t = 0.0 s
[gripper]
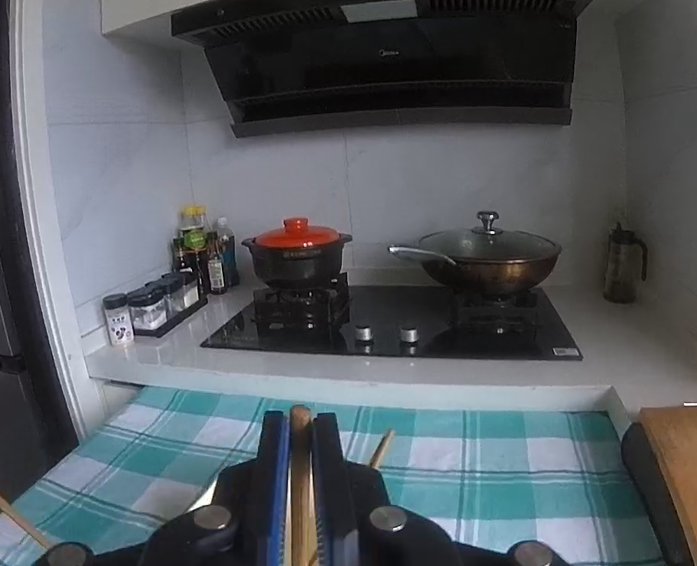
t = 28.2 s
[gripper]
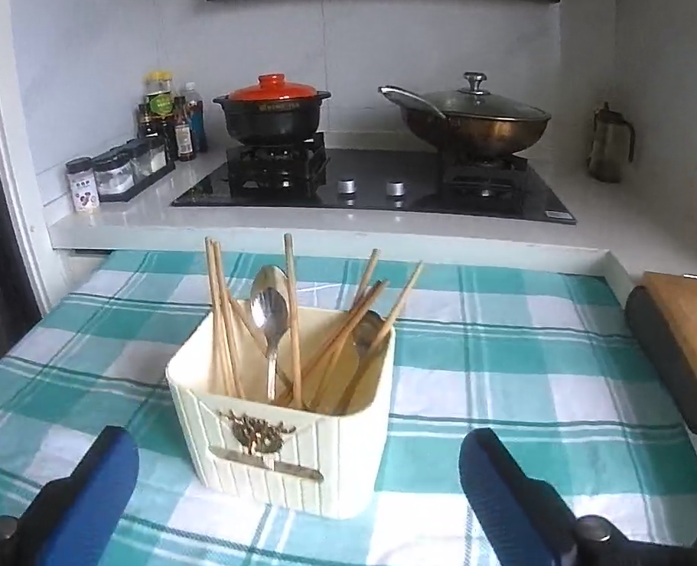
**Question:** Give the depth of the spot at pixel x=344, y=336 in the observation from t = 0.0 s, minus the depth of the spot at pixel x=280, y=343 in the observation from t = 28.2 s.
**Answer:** 53.7 centimeters

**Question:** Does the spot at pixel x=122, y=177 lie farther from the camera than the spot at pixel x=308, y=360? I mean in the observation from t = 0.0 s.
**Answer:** yes

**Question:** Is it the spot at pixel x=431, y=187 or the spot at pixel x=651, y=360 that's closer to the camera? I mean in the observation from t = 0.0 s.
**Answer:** the spot at pixel x=651, y=360

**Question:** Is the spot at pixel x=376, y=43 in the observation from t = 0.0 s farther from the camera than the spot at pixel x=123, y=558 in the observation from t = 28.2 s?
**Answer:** yes

